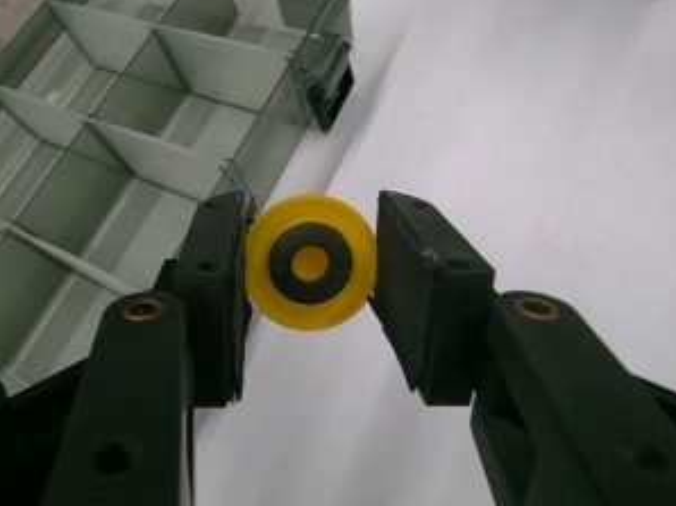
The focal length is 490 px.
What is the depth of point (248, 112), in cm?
22.0
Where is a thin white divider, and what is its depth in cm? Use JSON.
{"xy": [164, 162], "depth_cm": 18.4}
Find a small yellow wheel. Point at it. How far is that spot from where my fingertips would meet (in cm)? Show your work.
Where the fingertips would meet: at (322, 242), depth ≈ 11.2 cm
Small yellow wheel: at (309, 241), depth ≈ 9.4 cm
Forward = object depth - fingertip depth = 9.4 - 11.2 = -1.8 cm
Right of the fingertips ≈ -0.4 cm
Down from the fingertips ≈ 0.0 cm
Straight-line distance = √(forward² + right² + down²) = √((-1.8)² + (-0.4)² + 0.0²) = 1.8 cm
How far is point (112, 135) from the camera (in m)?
0.184
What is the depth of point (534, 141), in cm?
18.5
